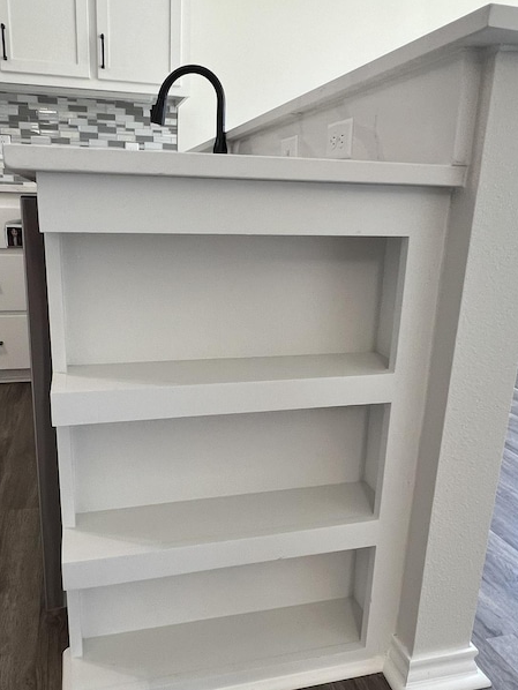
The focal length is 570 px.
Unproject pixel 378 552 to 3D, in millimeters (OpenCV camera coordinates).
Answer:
(222, 385, 1054)

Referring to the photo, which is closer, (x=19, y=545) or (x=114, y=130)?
(x=19, y=545)

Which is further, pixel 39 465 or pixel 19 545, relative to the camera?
pixel 19 545

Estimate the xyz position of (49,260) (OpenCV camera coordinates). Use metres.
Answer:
(-0.32, -0.13, 0.85)

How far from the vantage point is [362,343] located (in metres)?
1.10

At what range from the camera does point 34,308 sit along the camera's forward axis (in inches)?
40.9

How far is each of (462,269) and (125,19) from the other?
7.94 ft

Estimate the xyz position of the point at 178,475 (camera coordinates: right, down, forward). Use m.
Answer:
(-0.15, 0.25, 1.06)

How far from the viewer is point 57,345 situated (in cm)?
88

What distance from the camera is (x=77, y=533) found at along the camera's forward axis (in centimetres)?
94

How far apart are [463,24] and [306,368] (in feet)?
1.80

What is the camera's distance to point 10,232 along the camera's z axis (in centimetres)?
262

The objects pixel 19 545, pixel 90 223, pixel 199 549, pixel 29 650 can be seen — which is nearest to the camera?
pixel 90 223

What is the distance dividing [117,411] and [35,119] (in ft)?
8.54

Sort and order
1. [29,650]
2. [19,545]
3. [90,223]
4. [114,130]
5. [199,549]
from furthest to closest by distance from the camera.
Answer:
[114,130] > [19,545] > [29,650] > [199,549] > [90,223]

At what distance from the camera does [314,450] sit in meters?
1.12

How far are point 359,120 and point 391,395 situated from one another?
1.91 ft

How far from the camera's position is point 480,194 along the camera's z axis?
2.83 ft

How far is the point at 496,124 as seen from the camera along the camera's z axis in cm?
84

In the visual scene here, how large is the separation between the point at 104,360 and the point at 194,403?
0.20 metres

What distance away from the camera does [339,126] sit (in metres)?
1.26

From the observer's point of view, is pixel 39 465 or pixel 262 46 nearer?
pixel 39 465

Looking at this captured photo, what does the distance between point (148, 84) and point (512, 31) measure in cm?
234
